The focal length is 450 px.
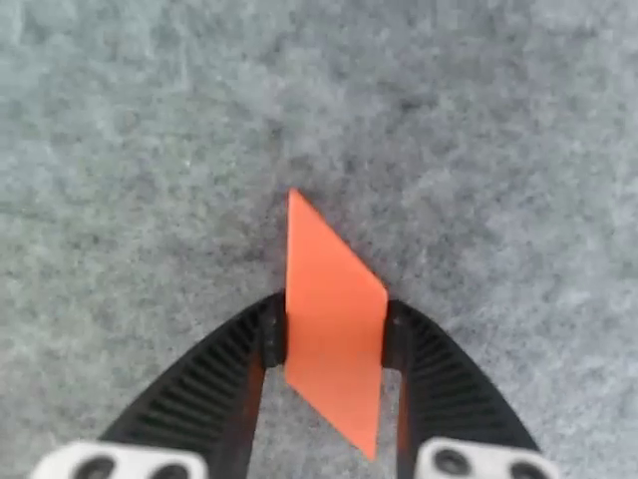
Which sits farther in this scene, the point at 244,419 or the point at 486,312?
the point at 486,312

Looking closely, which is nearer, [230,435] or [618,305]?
[230,435]

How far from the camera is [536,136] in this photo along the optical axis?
0.364ft

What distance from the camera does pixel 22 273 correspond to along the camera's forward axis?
4.36 inches

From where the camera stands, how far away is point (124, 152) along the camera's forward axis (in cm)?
10.6

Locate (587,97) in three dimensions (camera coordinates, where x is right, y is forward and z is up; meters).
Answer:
(0.063, 0.109, 0.035)

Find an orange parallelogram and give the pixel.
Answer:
(332, 319)

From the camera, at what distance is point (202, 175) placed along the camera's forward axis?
0.108 meters

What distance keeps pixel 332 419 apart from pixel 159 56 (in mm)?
100

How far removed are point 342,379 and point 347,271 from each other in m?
0.029

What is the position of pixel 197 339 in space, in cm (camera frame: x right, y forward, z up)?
(-3.4, 11.8, -2.6)

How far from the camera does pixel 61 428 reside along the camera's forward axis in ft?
0.396

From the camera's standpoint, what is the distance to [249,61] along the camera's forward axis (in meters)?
0.103

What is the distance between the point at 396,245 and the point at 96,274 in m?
0.075

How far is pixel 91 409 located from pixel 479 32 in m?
0.136

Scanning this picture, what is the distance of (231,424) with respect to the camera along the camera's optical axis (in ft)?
0.272

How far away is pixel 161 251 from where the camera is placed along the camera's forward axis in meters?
0.112
